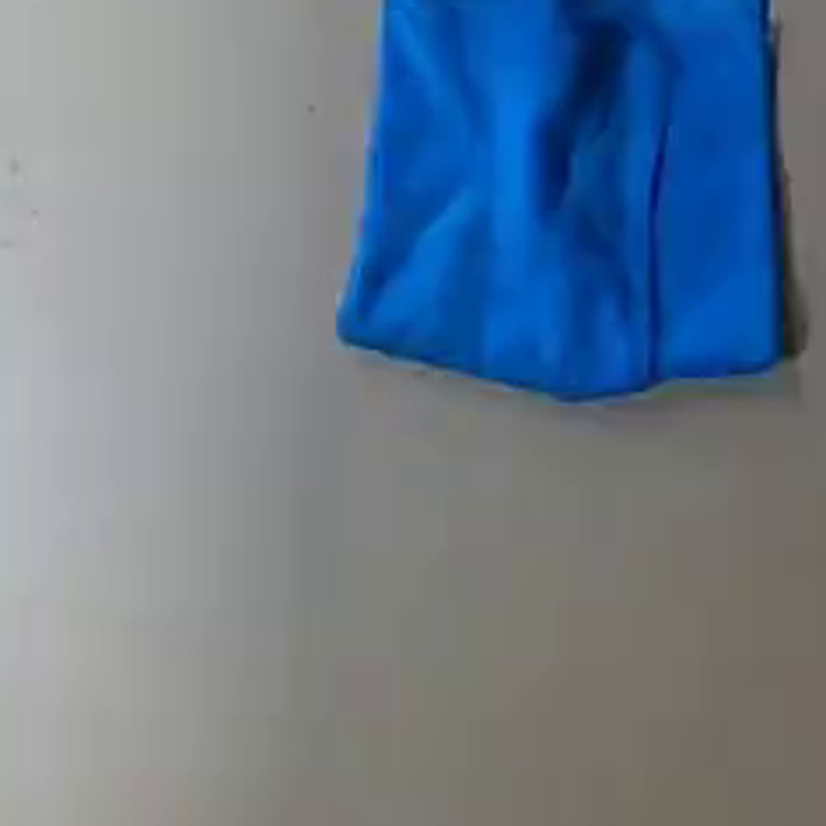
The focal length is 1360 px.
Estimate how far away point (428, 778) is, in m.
0.559
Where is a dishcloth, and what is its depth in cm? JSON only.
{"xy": [565, 173], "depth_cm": 49.3}
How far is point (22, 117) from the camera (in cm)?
50.9
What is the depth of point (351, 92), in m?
0.507
